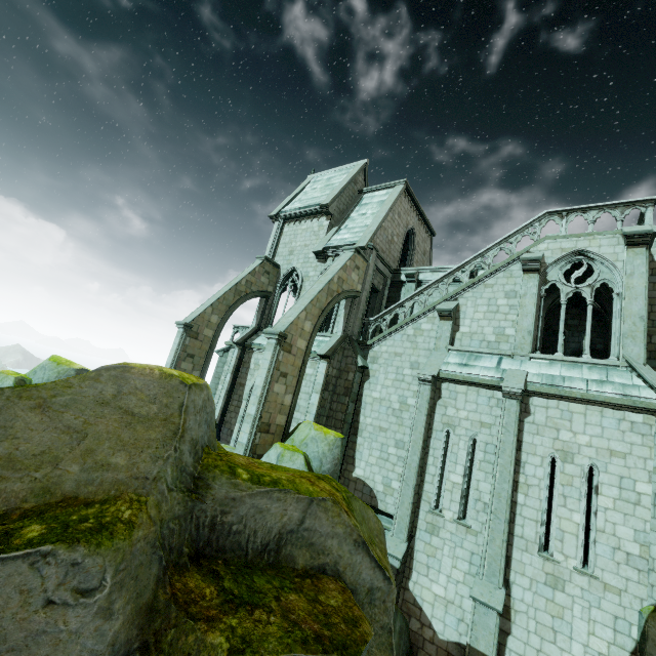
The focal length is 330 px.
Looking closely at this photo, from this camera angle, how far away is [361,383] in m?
16.8

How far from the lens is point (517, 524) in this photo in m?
10.8

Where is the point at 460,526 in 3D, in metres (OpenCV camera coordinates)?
(4.69, 7.01, 11.59)

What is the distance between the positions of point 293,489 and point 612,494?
1002 cm

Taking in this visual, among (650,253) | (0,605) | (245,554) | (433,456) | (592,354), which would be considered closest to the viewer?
(0,605)

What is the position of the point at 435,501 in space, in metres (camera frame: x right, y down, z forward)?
(4.02, 6.53, 12.32)

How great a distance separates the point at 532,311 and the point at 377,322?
22.9 feet

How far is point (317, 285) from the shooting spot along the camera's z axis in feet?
51.1

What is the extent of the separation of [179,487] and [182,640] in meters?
1.85

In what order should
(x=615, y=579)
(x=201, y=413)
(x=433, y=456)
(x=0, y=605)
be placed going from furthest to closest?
(x=433, y=456), (x=615, y=579), (x=201, y=413), (x=0, y=605)

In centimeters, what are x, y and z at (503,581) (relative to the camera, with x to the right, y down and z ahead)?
(546, 787, 1018)

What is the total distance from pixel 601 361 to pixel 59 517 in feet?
48.3

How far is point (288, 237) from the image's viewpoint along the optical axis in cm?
2308

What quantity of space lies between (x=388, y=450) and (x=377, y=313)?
26.5 ft

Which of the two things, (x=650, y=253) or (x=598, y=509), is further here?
(x=650, y=253)

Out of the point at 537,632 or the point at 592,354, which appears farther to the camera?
the point at 592,354

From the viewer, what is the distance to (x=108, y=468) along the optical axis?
4520mm

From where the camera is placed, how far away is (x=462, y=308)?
49.8ft

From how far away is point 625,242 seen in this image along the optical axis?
1202 centimetres

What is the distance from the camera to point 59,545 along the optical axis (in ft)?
11.1

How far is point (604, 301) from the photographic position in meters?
14.5

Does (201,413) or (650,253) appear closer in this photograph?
(201,413)

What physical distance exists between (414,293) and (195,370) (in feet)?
40.7
